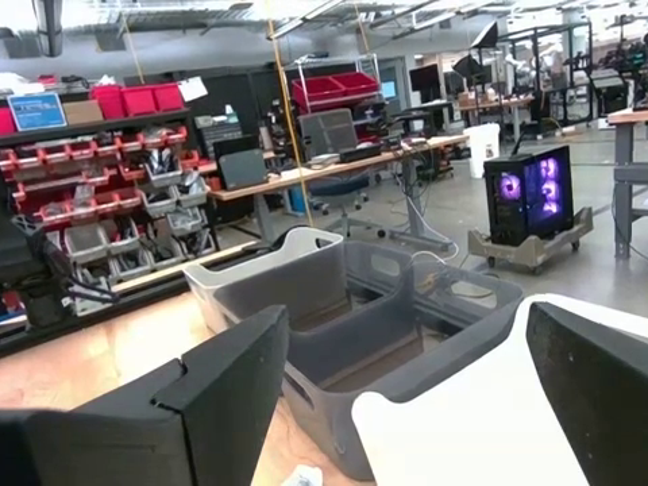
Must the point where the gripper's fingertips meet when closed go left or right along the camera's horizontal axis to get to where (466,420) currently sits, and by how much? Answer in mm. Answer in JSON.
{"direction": "right", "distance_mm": 60}

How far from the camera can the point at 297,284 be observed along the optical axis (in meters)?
0.558

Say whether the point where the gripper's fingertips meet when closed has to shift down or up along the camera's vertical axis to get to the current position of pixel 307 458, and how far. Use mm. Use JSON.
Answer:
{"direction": "down", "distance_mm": 147}

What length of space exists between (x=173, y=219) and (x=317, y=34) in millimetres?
3128

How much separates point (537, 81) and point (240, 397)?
4.986 m

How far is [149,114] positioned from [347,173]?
0.969m

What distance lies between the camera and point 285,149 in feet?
9.437

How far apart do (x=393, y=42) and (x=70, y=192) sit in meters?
3.550

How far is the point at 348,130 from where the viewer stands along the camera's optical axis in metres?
2.927

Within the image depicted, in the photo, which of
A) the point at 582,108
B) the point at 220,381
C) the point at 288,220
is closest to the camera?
the point at 220,381

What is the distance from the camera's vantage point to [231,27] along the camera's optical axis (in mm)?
4262

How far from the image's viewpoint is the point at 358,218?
3.441 metres

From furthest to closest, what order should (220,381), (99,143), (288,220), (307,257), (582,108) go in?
(582,108), (288,220), (99,143), (307,257), (220,381)

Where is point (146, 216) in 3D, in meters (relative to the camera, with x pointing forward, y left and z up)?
(2.068, 0.804, 0.120)

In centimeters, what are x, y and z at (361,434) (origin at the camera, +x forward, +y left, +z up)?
(23.8, -2.1, -10.5)

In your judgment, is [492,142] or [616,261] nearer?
[616,261]

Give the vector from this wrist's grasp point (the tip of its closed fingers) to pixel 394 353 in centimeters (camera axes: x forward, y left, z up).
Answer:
(36.5, -5.8, -10.1)

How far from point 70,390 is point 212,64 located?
4237mm

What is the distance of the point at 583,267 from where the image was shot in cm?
211.3

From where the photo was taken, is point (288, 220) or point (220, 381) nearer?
point (220, 381)

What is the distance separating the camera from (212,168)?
82.14 inches

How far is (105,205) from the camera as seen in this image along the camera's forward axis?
1.970m

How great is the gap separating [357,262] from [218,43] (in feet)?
13.964

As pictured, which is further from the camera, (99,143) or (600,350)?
(99,143)

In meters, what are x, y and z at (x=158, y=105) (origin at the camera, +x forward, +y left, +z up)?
(1.992, 0.724, 0.604)

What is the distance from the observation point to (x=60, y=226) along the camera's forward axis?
6.505 feet

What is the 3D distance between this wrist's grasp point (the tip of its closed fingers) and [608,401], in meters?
0.047
